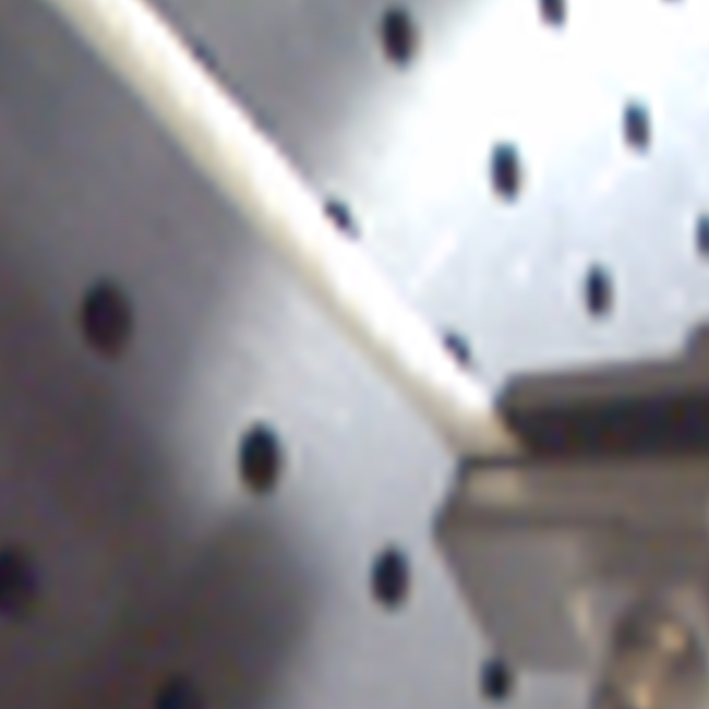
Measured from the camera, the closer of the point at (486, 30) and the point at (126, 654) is the point at (126, 654).
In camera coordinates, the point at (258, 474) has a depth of 16.1 centimetres.
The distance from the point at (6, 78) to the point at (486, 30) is 7.8 centimetres.
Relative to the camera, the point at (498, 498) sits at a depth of 12.7 centimetres.
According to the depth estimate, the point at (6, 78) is 13.1 centimetres from the camera.
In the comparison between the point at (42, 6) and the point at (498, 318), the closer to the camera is the point at (42, 6).
